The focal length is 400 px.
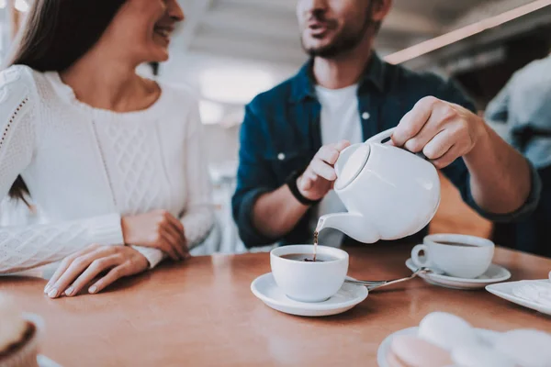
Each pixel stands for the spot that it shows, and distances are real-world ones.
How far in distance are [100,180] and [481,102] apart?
6411mm

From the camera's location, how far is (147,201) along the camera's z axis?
1160 mm

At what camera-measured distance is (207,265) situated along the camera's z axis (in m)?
0.89

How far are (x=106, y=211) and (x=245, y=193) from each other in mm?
434

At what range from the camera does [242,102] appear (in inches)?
381

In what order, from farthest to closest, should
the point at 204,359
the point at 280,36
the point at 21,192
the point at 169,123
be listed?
the point at 280,36, the point at 169,123, the point at 21,192, the point at 204,359

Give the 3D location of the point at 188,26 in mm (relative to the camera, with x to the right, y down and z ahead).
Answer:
(-1318, -2391, 6016)

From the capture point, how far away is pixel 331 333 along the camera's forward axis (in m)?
0.55

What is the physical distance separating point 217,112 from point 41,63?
8.72 m

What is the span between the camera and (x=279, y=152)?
138cm

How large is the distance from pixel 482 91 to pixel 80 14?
6493 mm

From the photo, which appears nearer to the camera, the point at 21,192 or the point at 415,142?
the point at 415,142

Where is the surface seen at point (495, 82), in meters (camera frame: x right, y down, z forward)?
(3.28, -1.51, 5.91)

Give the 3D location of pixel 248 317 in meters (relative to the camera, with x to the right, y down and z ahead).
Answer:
(-0.04, 0.20, 0.60)

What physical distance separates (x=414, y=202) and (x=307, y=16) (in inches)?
38.4

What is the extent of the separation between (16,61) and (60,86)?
109mm

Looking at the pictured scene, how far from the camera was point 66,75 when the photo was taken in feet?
3.59

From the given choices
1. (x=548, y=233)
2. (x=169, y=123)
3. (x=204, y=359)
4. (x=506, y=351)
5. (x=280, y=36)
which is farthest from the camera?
(x=280, y=36)

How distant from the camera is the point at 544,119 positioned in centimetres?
162

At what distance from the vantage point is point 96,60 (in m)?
1.11

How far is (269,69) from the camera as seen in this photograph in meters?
8.52

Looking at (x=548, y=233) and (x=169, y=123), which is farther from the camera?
(x=548, y=233)

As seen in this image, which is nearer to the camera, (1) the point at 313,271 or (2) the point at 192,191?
(1) the point at 313,271
